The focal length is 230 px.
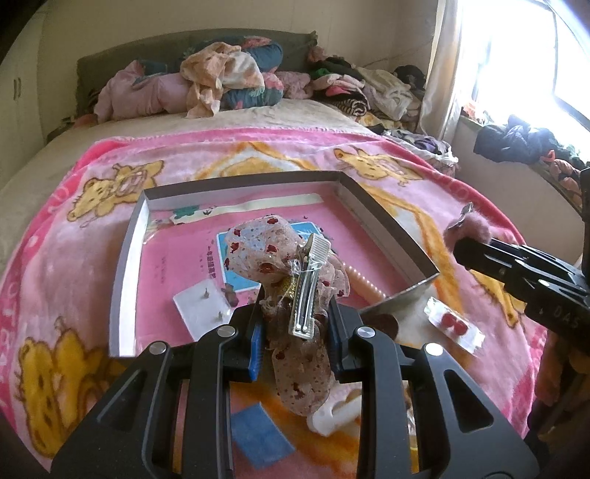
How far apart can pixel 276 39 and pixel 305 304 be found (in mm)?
2078

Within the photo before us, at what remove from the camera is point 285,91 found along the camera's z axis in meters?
1.318

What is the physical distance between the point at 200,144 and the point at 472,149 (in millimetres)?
1813

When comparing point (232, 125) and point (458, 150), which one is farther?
point (458, 150)

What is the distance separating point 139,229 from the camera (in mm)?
224

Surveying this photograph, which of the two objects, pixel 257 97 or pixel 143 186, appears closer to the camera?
pixel 143 186

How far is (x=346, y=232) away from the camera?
29.1 centimetres

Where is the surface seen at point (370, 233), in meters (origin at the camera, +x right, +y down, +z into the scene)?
(0.102, -0.001, 0.292)

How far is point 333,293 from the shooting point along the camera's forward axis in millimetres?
99

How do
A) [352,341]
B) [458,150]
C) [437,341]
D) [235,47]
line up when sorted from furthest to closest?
[458,150] > [235,47] > [437,341] > [352,341]

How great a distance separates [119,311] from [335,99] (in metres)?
1.655

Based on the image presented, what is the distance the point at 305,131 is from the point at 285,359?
669mm

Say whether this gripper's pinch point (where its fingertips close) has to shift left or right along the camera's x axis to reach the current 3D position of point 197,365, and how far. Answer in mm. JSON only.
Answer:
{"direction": "left", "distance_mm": 31}

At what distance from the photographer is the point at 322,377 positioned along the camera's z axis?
8.7cm

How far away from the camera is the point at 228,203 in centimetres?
30.4

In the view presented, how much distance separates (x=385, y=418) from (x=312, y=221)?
0.872 feet

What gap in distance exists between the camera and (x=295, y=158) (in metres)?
0.468

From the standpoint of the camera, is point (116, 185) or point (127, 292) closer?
point (127, 292)

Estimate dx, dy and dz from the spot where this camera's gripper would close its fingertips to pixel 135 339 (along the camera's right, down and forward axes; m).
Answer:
(-0.136, 0.056, 0.013)

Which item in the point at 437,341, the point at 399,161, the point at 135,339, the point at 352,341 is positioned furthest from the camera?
the point at 399,161

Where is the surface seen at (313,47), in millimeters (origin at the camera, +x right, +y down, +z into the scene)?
(165, -1596, 1452)

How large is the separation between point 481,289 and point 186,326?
0.346m

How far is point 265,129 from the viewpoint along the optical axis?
591mm

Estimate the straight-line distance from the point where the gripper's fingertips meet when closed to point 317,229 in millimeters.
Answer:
162

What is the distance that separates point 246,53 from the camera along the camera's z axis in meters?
0.847

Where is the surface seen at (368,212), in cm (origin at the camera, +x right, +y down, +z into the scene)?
(10.3, -3.1, 30.2)

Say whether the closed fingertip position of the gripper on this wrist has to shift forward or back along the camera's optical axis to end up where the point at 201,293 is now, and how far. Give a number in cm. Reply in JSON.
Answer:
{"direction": "forward", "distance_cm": 5.2}
